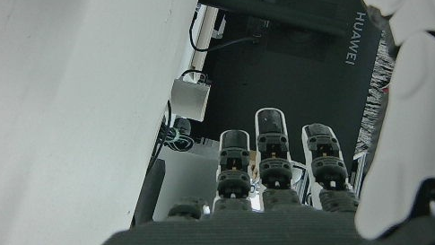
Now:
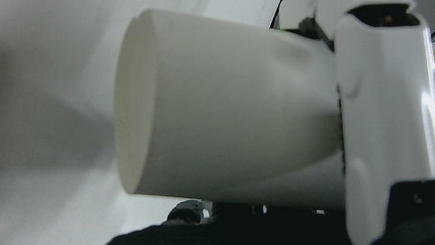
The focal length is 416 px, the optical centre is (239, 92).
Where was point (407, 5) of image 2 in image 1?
on the gripper
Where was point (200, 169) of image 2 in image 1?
out of view
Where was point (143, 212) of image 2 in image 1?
[127, 19]
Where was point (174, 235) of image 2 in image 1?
on the gripper
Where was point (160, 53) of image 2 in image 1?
out of view
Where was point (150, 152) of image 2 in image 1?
out of view
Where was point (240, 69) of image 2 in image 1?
out of view
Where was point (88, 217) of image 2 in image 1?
out of view
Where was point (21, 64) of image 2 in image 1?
out of view
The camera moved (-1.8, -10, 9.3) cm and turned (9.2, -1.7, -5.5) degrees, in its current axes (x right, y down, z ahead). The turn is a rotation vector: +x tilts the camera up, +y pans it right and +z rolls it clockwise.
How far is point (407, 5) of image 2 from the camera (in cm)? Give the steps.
Same point in image 1: it moves with the camera, so can't triangulate
Depth ~ 9.1 cm
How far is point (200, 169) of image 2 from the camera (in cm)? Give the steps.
Same point in image 1: out of view, so can't triangulate
Depth ~ 10.5 cm
